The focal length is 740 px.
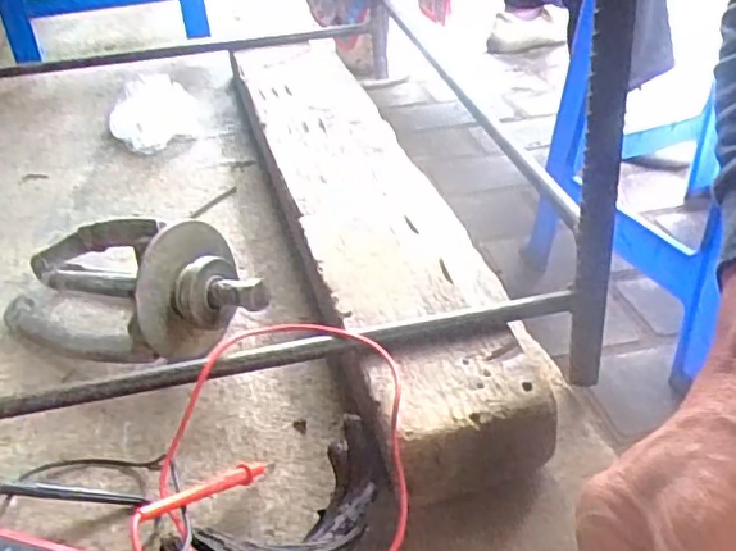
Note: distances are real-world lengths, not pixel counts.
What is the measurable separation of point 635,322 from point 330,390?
0.476m

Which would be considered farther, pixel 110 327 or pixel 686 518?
pixel 110 327

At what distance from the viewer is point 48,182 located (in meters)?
0.809

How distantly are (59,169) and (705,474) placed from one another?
2.520ft

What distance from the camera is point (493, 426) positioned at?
0.388m

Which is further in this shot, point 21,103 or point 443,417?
point 21,103

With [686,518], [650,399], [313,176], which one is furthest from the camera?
[650,399]

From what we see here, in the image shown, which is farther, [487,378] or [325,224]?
[325,224]

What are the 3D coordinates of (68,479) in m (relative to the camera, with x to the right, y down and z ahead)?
(-0.183, 0.125, 0.455)

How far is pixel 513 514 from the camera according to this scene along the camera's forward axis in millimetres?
407

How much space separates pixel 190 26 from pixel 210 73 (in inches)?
4.54

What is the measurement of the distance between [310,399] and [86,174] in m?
0.472

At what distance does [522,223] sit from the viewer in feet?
3.464

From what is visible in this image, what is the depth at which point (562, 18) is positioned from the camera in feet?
5.699

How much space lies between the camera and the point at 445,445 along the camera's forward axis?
0.383 metres

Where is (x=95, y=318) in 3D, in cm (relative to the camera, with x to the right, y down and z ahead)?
(-21.8, 3.4, 59.3)

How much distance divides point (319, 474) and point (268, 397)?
3.11 inches

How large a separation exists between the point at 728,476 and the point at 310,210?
390 millimetres

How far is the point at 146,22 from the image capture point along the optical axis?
4.150 feet

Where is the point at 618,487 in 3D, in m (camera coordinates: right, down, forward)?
(0.095, 0.081, 0.279)

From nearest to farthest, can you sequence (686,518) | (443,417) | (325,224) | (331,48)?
(686,518) → (443,417) → (325,224) → (331,48)

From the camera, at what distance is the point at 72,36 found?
1370 mm

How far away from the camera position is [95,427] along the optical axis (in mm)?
491
